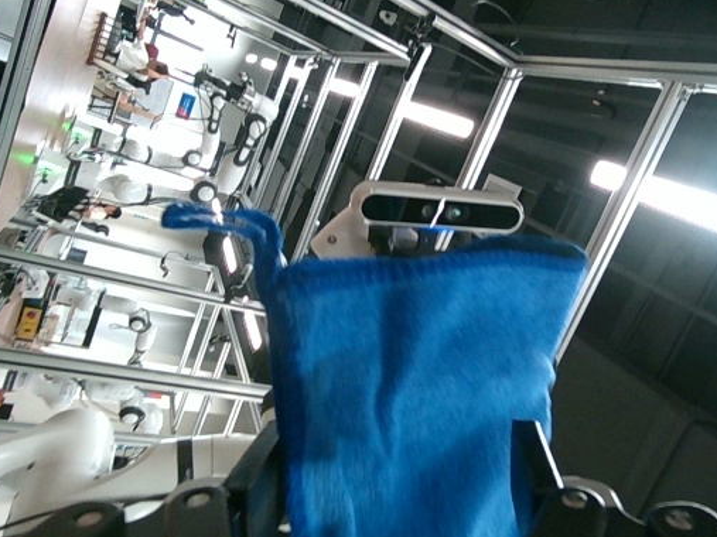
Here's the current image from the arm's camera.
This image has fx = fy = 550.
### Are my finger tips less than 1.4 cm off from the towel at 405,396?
no

